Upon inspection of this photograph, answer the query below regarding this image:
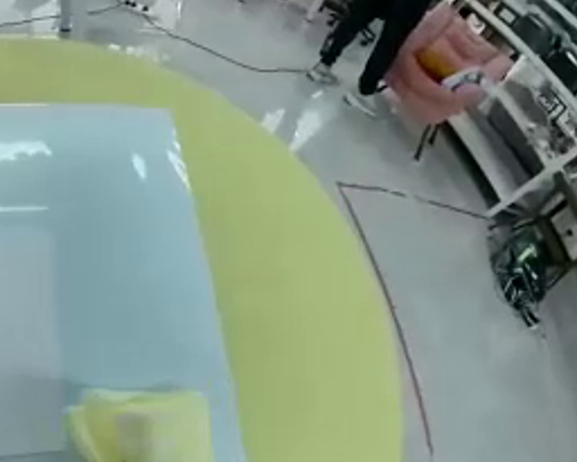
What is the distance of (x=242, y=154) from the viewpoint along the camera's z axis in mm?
300

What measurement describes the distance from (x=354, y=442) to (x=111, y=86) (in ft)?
1.09

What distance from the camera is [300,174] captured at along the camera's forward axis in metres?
0.33

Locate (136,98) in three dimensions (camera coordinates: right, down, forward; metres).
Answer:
(-0.119, -0.121, 0.281)

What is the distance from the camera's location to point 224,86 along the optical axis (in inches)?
71.19

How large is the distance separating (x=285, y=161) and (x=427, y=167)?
94.49 inches

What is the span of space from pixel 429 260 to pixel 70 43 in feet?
6.03

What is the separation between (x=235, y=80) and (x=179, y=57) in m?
0.32

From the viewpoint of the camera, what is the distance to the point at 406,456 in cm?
113.9

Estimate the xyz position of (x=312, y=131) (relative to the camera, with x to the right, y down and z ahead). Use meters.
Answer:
(0.136, -0.516, 1.947)

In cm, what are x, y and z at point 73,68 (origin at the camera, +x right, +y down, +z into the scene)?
(-17.4, -16.1, 27.0)

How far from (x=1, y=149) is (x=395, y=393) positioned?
0.29 meters

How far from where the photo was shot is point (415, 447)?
1184 millimetres

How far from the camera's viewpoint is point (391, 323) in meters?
1.43

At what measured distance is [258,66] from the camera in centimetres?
214.5

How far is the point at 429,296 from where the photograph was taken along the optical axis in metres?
1.69

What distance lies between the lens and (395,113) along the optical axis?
2793 mm

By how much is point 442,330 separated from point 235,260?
1634mm
